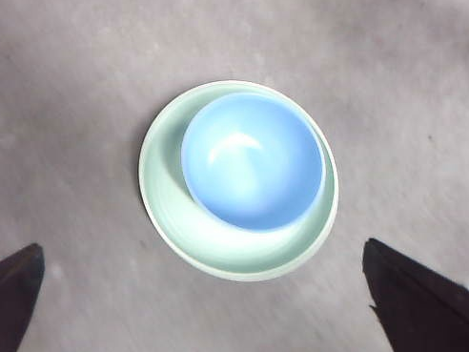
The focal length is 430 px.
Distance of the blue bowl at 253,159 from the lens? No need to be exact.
That's 46 cm.
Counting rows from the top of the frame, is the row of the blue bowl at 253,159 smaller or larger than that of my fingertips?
The row number is smaller for the blue bowl at 253,159.
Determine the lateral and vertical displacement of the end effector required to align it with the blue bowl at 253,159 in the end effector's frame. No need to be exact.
It's 5 cm right and 10 cm down in the gripper's frame.
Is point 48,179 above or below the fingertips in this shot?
Point 48,179 appears above the fingertips in the shot.
